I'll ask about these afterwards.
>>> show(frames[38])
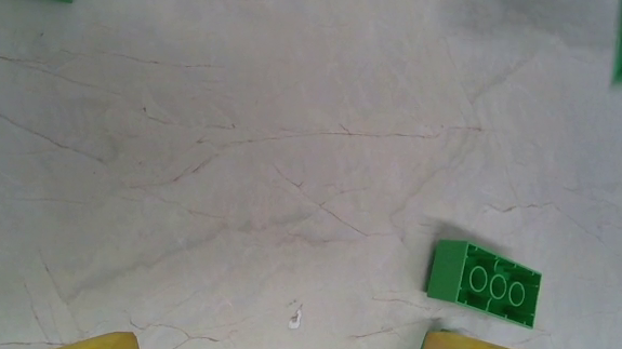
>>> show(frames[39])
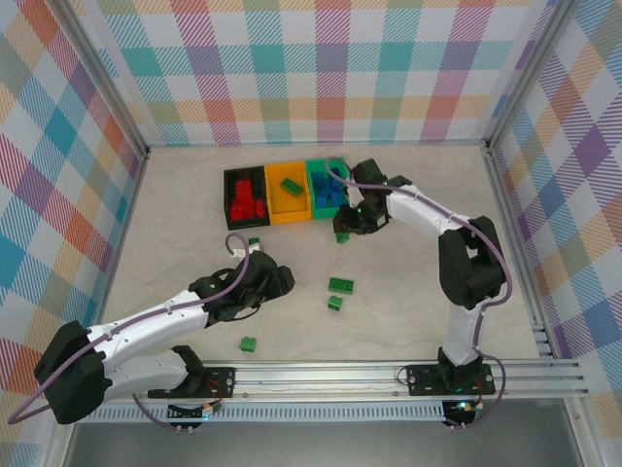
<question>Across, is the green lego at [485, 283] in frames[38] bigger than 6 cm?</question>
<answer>nope</answer>
